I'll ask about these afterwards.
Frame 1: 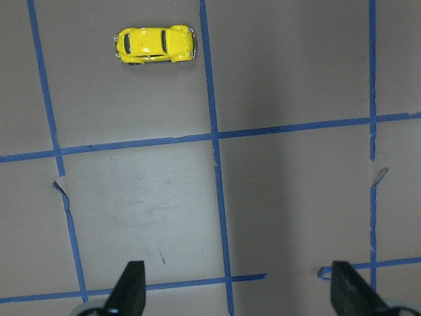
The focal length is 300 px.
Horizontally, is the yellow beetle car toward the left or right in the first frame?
left
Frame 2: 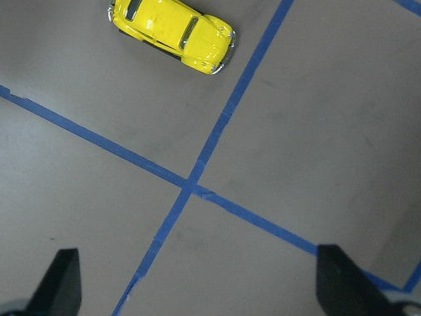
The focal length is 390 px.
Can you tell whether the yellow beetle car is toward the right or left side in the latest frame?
left
